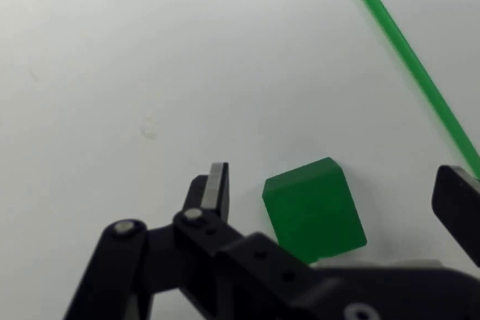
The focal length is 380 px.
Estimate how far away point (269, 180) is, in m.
0.264
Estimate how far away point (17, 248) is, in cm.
28.8
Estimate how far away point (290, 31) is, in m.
0.264
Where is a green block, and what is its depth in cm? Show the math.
Position in the image: (308, 200)
Opposite edges: (273, 227), (352, 199)
Size in the image = √((352 − 273)² + (227 − 199)²) = 84 px
Physical size ≈ 4.9 cm
Distance from the camera = focal length × physical size ÷ size in the image = 380 × 4.9 ÷ 84 = 22.2 cm
